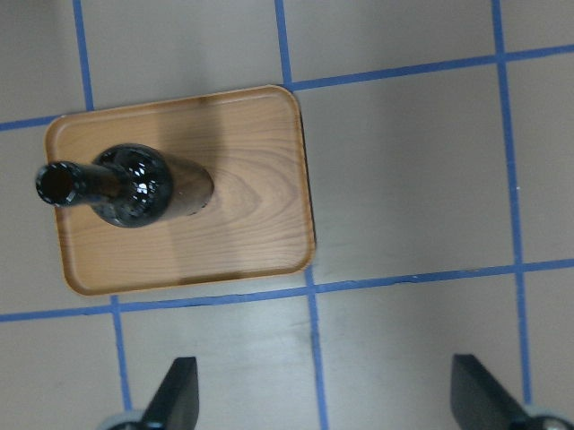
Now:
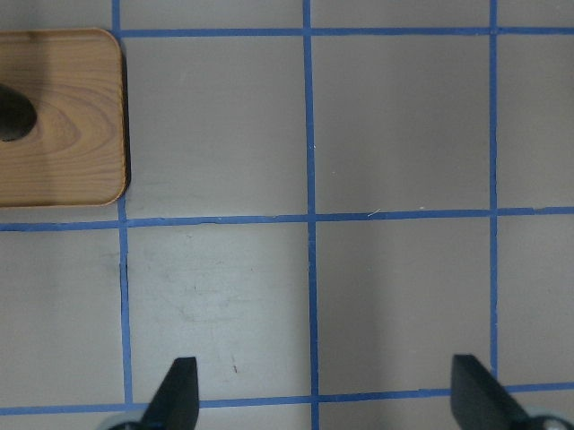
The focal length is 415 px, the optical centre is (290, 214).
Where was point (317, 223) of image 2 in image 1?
[526, 273]
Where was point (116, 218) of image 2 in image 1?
[303, 284]
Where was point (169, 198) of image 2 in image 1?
[358, 259]
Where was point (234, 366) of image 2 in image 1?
out of view
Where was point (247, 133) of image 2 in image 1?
[440, 180]
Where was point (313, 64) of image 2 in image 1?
[510, 95]
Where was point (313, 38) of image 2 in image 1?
[508, 64]
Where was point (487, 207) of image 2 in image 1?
out of view
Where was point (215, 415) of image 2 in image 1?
out of view
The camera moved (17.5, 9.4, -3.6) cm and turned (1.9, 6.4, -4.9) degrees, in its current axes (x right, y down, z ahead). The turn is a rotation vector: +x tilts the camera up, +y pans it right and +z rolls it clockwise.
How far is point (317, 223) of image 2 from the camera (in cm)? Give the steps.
In image 1: (526, 273)
Lens distortion: small
With the camera's turn undone = (526, 273) rotated by (-1.9, -6.4, 4.9) degrees = (463, 301)
Parallax in x = 463 - 317 = 146 px
Pixels from centre = 463 - 290 = 173 px
Depth = (focal length * move right - pixels from centre * move ahead) / parallax = (415 * 17.5 - 173 * (-3.6)) / 146 = (7262.5 - (-622.8)) / 146 = 7885.3 / 146 = 54.0 cm
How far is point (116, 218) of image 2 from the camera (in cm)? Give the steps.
In image 1: (303, 284)
Lens distortion: small
With the camera's turn undone = (303, 284) rotated by (-1.9, -6.4, 4.9) degrees = (250, 297)
Parallax in x = 250 - 116 = 134 px
Pixels from centre = 250 - 290 = -40 px
Depth = (focal length * move right - pixels from centre * move ahead) / parallax = (415 * 17.5 - (-40) * (-3.6)) / 134 = (7262.5 - 144) / 134 = 7118.5 / 134 = 53.1 cm
